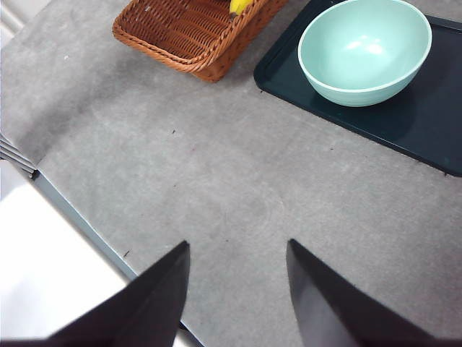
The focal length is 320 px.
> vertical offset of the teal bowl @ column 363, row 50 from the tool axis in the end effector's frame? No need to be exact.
The vertical component of the teal bowl @ column 363, row 50's offset from the gripper axis, in the wrist image, is 0.07 m up.
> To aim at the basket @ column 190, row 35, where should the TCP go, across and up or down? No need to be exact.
Lining up the fingers on the basket @ column 190, row 35 means moving them 0.07 m to the left and 0.09 m up.
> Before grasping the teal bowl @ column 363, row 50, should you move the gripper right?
yep
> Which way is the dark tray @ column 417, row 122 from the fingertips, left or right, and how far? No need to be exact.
The side offset from the fingertips to the dark tray @ column 417, row 122 works out to 0.18 m to the right.
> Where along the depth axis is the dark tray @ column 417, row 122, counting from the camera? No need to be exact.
Along the camera's viewing axis, the dark tray @ column 417, row 122 is 0.32 m out.
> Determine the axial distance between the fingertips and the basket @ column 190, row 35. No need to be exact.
To be level with the basket @ column 190, row 35, the gripper must still advance 0.41 m.
